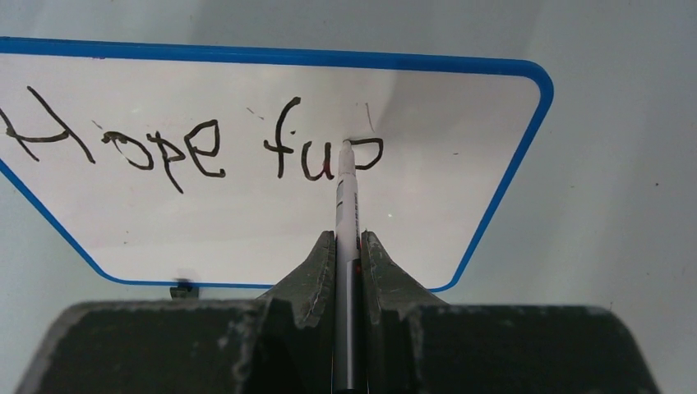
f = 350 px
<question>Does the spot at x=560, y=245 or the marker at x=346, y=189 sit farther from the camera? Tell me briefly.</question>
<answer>My answer is the spot at x=560, y=245.</answer>
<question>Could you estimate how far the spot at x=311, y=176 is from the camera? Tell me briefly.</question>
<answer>It's about 8.2 in away.</answer>
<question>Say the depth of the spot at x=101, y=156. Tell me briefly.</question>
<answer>Roughly 7.7 in.</answer>
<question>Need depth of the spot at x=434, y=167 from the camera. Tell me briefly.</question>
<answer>7.9 in, roughly.</answer>
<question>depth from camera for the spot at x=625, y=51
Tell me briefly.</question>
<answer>13.4 in from the camera.</answer>
